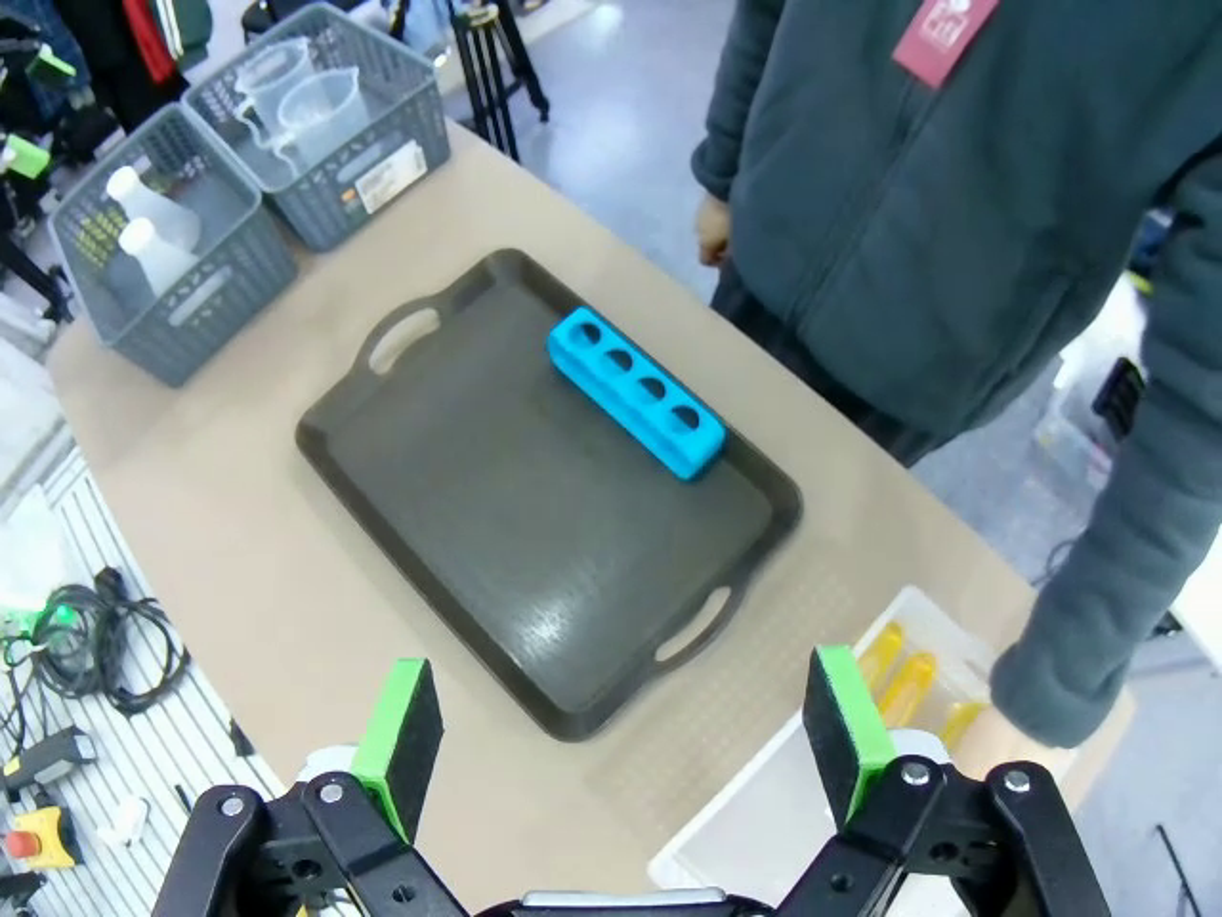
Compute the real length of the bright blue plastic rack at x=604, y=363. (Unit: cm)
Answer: 17.4 centimetres
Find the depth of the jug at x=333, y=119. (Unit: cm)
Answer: 63.0 centimetres
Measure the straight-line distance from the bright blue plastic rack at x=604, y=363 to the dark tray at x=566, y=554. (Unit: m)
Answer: 0.165 metres
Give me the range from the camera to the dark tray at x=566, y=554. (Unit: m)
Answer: 0.580 metres
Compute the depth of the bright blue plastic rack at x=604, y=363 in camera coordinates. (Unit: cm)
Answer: 58.7 centimetres
